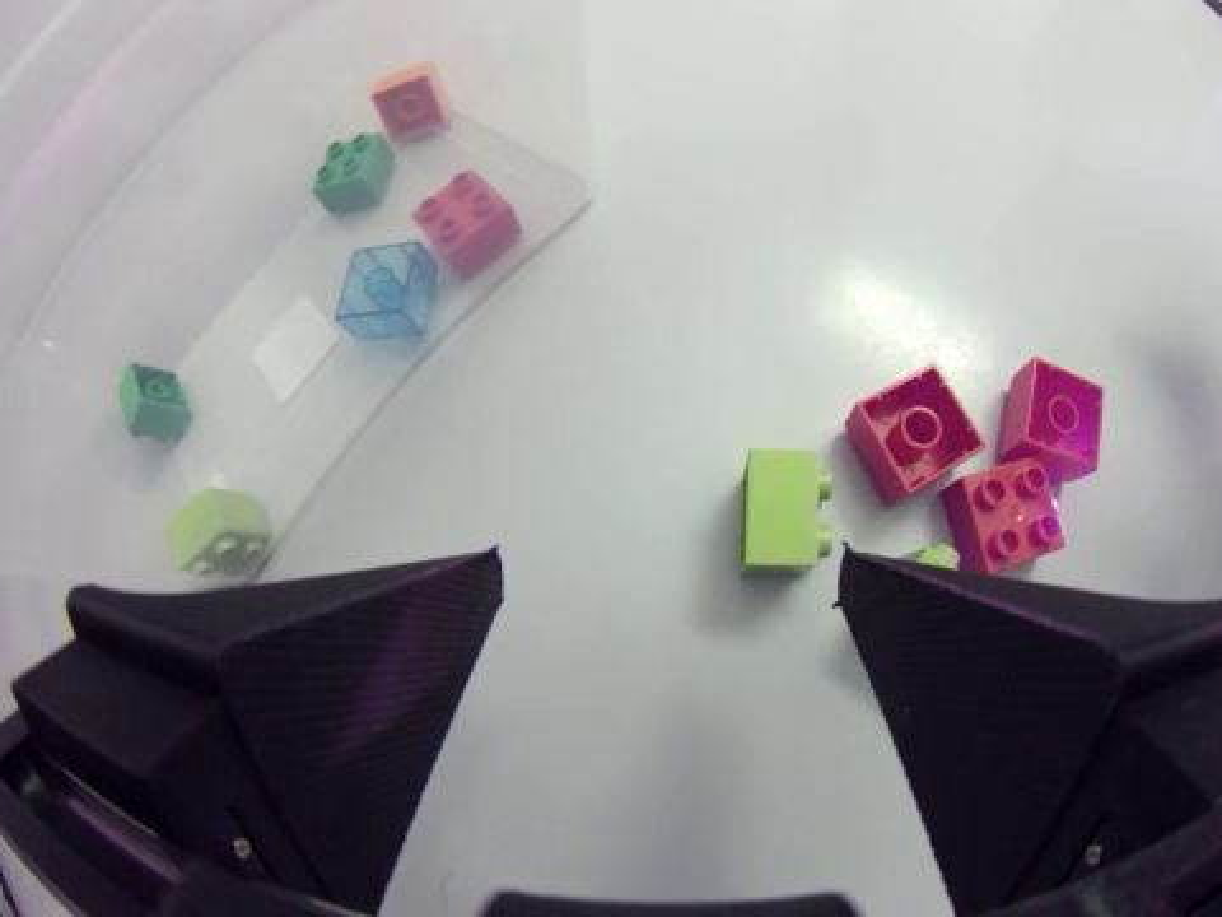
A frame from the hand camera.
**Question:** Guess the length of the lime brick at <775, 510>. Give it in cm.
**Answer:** 3.3 centimeters

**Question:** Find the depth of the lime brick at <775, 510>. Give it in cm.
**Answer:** 14.8 centimeters

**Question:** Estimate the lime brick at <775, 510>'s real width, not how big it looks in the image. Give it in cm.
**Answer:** 2.1 centimeters

